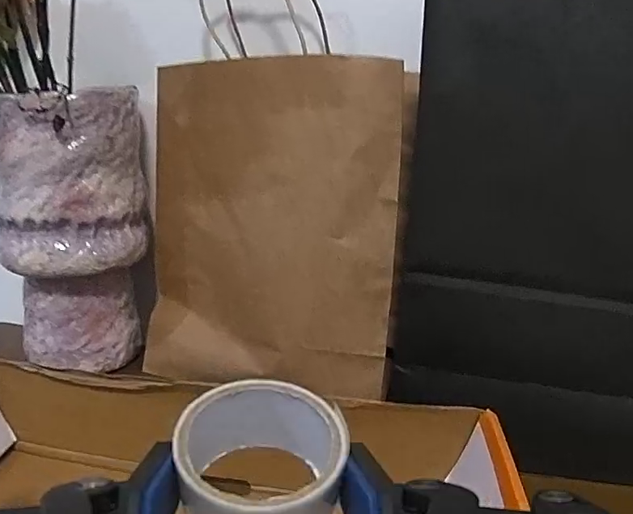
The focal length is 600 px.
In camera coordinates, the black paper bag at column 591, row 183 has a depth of 344 millimetres.
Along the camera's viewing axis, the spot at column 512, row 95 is 348 millimetres out.
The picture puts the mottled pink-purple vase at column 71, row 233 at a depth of 438 millimetres.
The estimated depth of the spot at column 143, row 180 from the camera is 492 millimetres.
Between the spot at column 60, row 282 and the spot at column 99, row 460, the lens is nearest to the spot at column 99, row 460.
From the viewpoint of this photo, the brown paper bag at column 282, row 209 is 442 millimetres away.
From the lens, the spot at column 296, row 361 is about 448 millimetres away.
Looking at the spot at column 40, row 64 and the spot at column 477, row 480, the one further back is the spot at column 40, row 64.
